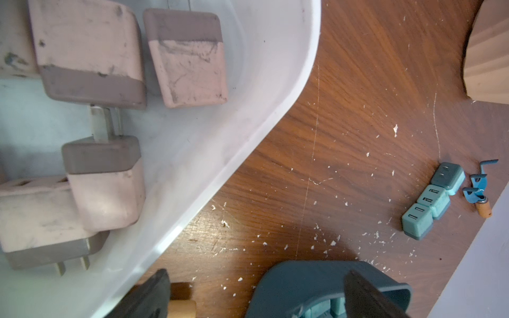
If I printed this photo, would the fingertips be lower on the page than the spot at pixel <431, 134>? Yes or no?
Yes.

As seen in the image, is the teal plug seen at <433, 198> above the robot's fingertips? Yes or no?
Yes.

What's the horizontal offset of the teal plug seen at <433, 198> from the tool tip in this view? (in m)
0.302m to the right.

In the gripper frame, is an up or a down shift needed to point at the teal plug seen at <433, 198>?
It's down.

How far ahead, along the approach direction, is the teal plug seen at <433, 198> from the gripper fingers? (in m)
Around 0.183m to go.

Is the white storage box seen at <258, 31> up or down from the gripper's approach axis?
Move up.

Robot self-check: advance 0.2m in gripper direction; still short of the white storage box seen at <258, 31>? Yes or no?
no

